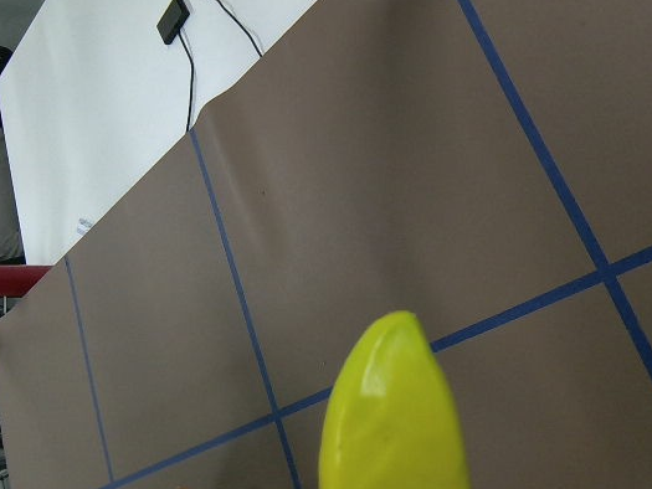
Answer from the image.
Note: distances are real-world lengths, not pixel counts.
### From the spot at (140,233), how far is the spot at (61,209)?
approx. 519mm

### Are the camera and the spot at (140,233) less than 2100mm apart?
yes

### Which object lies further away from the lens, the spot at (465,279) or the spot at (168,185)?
the spot at (168,185)

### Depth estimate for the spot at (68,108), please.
approx. 1274mm

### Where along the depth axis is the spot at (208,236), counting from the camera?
approx. 765mm

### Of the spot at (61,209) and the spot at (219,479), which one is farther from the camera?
the spot at (61,209)

